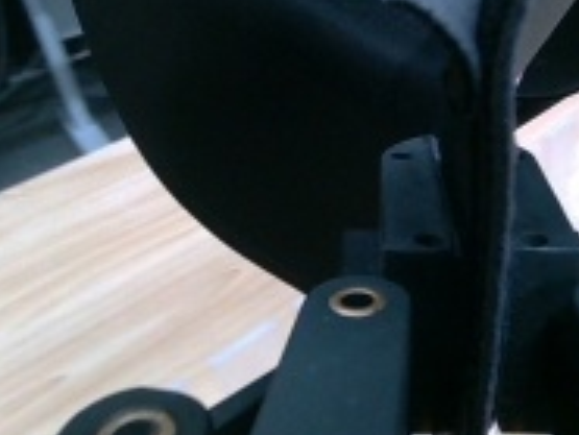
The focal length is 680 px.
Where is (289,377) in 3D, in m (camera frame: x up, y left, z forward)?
(-0.014, 0.000, 0.063)

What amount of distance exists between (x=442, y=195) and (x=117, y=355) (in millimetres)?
293

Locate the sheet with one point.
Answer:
(255, 48)

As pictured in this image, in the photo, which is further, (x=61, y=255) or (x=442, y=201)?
(x=61, y=255)

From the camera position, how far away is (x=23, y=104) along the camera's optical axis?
1.923 metres

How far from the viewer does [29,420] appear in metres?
0.336

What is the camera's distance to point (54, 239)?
17.06 inches

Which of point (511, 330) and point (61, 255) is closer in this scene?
point (511, 330)

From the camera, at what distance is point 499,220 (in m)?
0.070

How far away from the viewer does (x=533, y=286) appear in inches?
3.02

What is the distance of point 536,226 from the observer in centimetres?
8.0

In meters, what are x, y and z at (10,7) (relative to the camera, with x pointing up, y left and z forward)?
(0.497, 0.647, 1.661)

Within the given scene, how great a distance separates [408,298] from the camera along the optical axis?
7.3cm

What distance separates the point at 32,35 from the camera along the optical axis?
67.97 inches

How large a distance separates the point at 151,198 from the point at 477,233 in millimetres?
391

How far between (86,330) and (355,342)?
328 millimetres

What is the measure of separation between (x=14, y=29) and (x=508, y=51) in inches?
72.18
